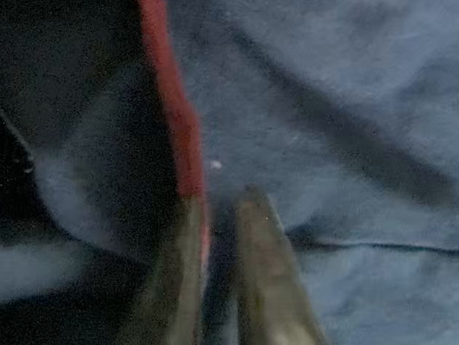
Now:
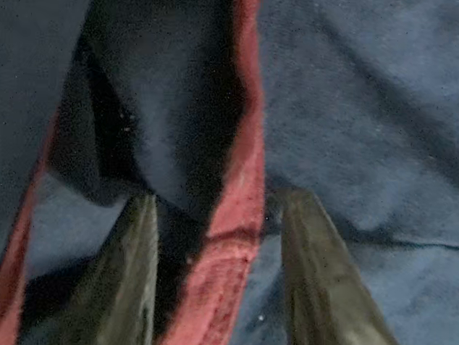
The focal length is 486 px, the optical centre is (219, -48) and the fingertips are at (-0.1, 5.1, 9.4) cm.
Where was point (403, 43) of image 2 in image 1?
[321, 49]
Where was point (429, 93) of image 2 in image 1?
[353, 94]
